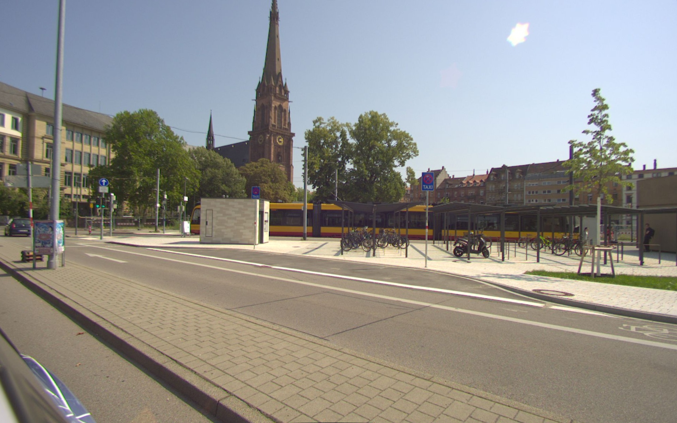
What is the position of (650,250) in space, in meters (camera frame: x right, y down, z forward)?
(19.69, 2.41, 21.82)

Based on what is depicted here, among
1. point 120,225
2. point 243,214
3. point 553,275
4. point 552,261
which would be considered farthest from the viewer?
point 120,225

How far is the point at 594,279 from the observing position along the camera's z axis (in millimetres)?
10373

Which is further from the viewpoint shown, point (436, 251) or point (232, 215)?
point (232, 215)

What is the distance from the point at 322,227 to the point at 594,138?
23978 mm

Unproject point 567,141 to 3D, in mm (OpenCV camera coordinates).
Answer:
(7596, -2182, 11411)

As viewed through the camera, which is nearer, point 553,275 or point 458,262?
point 553,275

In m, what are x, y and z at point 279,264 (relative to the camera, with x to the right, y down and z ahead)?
(-1.97, 1.90, 12.75)

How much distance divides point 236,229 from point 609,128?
1861cm

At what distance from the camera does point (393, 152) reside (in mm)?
58099

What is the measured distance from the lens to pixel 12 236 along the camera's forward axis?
2668cm

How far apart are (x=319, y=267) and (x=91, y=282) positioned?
6398mm

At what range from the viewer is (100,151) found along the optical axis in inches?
2953

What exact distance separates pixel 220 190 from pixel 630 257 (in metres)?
64.6

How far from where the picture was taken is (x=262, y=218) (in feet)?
76.0

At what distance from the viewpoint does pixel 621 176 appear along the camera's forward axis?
33.8ft

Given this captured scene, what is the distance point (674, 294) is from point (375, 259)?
9.07 meters

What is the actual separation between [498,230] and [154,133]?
57783 mm

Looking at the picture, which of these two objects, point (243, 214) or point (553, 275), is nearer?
point (553, 275)

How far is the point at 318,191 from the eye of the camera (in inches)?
2460

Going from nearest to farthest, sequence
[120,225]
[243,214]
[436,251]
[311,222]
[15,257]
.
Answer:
[15,257] → [436,251] → [243,214] → [311,222] → [120,225]

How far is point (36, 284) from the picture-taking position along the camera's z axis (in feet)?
23.0

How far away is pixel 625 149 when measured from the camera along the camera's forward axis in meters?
11.3
